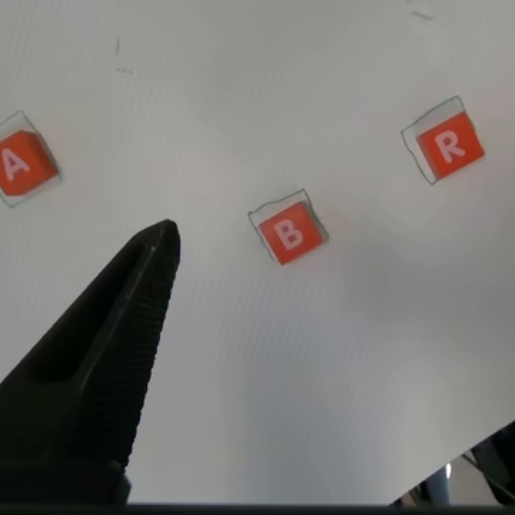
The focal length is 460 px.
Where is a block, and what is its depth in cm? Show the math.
Location: (17, 162)
Opposite edges: (6, 139), (33, 189)
Span in pixels = √((33 − 6)² + (189 − 139)²) = 57 px
Real span ≈ 3.3 cm
Depth = focal length × real span / span in pixels = 460 × 3.3 / 57 = 26.6 cm
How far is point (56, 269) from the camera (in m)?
0.303
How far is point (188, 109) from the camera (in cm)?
28.8
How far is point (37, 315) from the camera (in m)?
0.307
